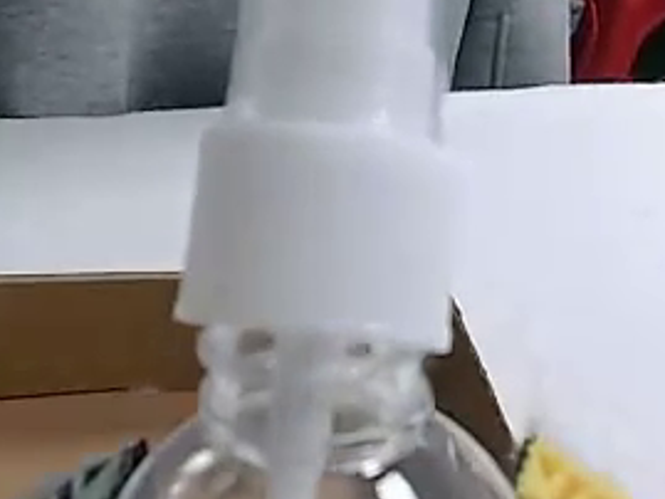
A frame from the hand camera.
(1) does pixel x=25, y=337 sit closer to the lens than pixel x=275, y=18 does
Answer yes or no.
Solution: no
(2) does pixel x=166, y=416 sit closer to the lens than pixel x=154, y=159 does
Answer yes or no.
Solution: yes
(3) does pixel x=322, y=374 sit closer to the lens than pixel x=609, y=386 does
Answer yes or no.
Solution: yes
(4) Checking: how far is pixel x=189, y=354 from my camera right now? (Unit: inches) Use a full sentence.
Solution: The distance from the camera to pixel x=189, y=354 is 15 inches.
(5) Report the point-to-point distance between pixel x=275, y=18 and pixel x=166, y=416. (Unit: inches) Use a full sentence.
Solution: The segment joining pixel x=275, y=18 and pixel x=166, y=416 has a length of 12 inches.
